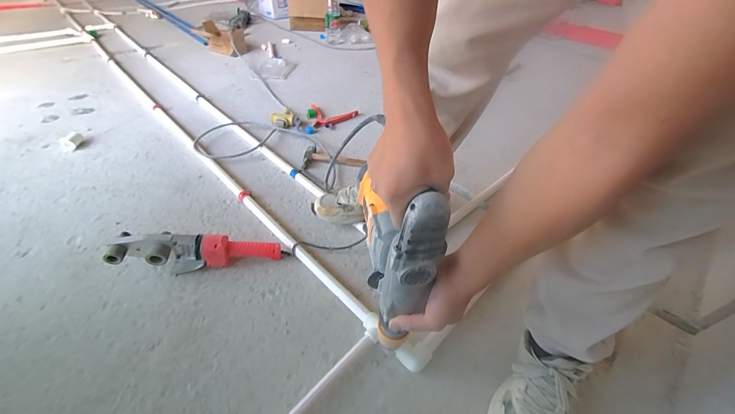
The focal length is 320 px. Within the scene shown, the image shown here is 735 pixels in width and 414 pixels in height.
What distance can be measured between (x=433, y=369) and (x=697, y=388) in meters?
0.444

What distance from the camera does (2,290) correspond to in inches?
26.12

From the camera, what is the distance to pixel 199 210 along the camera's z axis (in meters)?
0.868

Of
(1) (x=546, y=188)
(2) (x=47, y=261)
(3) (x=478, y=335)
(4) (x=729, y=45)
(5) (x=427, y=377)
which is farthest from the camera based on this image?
(2) (x=47, y=261)

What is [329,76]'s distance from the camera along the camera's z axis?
1.569 meters

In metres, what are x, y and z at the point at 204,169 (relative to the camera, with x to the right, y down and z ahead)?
(-0.507, -0.117, 0.989)

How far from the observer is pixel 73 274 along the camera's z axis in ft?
2.315

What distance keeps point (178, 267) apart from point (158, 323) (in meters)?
0.137

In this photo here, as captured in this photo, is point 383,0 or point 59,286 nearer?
point 383,0

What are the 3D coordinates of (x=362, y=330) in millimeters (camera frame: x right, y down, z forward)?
(-10, 245, 634)

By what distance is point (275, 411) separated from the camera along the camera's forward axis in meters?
0.535

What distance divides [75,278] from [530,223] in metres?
0.902

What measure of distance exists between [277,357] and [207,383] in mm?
123

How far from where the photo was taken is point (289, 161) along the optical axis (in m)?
1.023

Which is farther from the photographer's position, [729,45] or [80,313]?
[80,313]

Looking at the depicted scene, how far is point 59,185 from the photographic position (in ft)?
2.953

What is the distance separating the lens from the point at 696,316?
689 mm

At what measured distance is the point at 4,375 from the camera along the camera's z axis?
1.822ft

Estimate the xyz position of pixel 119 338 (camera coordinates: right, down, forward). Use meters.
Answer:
(-0.470, 0.248, 0.603)

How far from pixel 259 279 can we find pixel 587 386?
69.4 cm

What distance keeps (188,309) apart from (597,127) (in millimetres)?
733

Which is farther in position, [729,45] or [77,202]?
[77,202]

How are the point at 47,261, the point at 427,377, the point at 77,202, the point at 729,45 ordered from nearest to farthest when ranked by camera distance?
1. the point at 729,45
2. the point at 427,377
3. the point at 47,261
4. the point at 77,202
